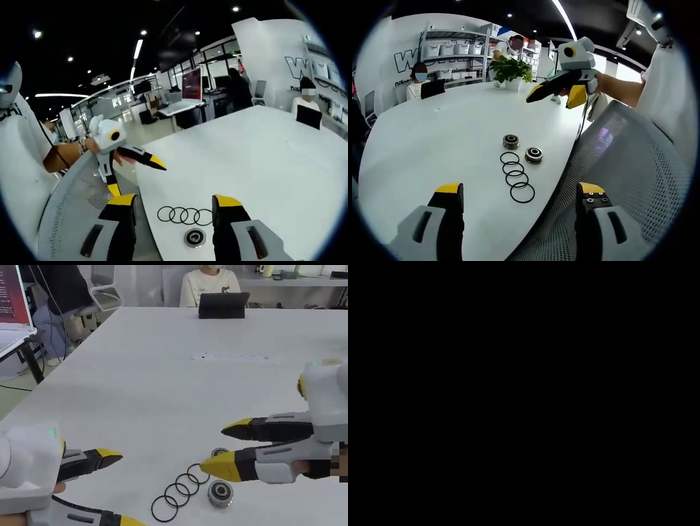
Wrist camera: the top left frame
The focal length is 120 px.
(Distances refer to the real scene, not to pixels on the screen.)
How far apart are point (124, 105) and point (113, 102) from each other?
63.1cm

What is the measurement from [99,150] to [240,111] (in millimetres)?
920

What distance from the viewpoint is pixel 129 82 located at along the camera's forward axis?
4.895 m

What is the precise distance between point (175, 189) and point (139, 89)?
12.017 ft

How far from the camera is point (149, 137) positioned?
277.7cm

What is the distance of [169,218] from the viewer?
21.6 cm

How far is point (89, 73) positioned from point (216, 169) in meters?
4.699

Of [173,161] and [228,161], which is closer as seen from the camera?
[228,161]

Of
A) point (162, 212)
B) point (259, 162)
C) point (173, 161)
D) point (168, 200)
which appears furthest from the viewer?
point (173, 161)

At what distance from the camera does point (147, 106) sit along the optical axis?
375.2 cm

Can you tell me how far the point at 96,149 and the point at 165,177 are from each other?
0.221 metres

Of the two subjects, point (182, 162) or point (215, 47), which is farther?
point (215, 47)

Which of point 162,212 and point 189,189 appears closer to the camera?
point 162,212

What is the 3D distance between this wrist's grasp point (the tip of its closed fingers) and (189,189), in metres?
0.179

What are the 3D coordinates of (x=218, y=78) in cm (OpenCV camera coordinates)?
(132.0, -185.4, 295.9)

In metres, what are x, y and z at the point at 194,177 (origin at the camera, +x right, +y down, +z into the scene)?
(0.057, 0.111, 0.322)

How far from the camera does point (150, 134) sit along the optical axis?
9.726 feet

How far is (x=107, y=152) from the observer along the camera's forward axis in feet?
0.778

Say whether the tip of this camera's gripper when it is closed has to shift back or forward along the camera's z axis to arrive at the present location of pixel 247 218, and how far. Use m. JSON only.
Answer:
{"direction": "back", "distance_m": 0.076}

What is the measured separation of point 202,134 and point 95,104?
19.040 feet

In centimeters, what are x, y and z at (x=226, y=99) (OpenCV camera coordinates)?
(100.6, -77.9, 195.8)

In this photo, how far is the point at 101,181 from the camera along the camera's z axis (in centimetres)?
22.5

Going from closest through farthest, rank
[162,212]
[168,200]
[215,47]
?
[162,212] < [168,200] < [215,47]

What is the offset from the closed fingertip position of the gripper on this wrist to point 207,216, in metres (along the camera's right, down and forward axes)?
(0.067, 0.105, 0.076)

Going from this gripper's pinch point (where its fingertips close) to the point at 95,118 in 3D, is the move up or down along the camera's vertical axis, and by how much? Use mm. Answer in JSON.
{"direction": "up", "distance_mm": 110}

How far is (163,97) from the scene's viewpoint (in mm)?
5049

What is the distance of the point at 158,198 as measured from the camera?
27.5 centimetres
